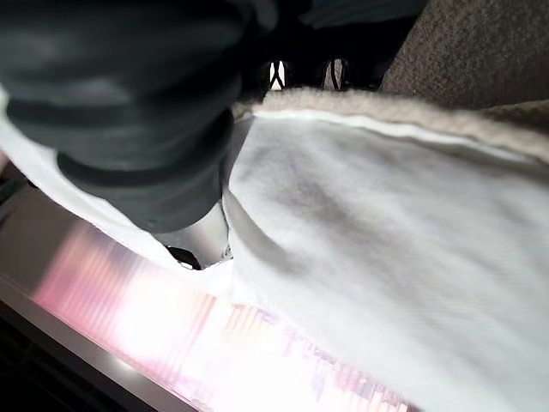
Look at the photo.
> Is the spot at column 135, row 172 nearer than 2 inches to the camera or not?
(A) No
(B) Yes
A
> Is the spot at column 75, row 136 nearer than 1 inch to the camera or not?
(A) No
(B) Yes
A
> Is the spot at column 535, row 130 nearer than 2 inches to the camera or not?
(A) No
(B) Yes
A
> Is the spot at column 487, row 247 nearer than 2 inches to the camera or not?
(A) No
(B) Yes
A
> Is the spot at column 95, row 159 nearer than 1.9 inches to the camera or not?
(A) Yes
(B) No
B
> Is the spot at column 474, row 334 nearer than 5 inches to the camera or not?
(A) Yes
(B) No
A
